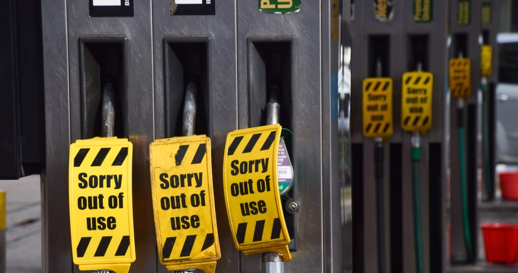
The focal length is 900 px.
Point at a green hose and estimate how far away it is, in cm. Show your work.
Pixel: (464, 191)
Edge pixels: (459, 111), (470, 259)
Span in the image = √((470 - 459)² + (259 - 111)²) = 148 px
Physical span ≈ 49.7 cm
Distance = focal length · physical span / span in the image = 900 · 49.7 / 148 = 302.2 cm
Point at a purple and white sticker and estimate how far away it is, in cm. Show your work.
Pixel: (284, 169)
Edge pixels: (282, 139), (285, 193)
Span in the image = √((285 - 282)² + (193 - 139)²) = 54 px
Physical span ≈ 9.2 cm
Distance = focal length · physical span / span in the image = 900 · 9.2 / 54 = 153.3 cm
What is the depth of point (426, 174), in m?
2.388
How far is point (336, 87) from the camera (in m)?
1.559
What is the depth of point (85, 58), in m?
1.564
